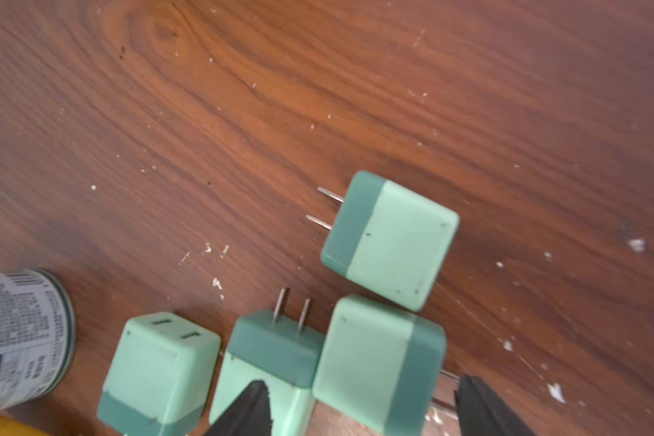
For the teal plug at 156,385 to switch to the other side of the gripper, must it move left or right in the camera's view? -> right
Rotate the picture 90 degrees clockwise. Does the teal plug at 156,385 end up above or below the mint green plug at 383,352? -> above
